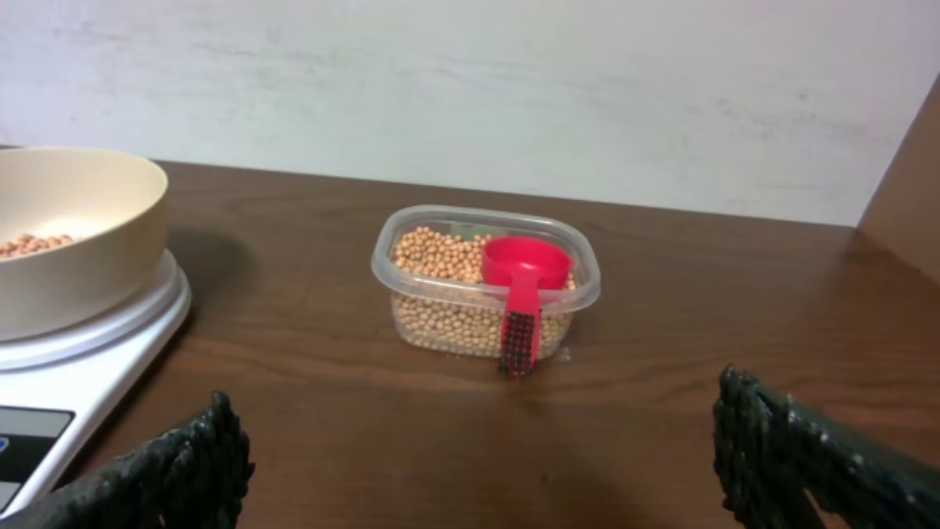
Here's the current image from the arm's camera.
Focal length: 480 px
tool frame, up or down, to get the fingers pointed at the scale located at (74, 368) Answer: down
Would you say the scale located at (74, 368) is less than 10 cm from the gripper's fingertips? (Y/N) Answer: N.
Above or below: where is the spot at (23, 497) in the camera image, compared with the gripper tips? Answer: Below.
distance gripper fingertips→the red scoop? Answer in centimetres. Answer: 27.0
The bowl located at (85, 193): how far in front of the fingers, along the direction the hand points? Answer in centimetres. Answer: 27.0
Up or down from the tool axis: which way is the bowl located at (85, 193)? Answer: down
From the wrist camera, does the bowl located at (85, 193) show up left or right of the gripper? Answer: left
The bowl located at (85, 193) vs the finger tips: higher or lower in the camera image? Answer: Higher.
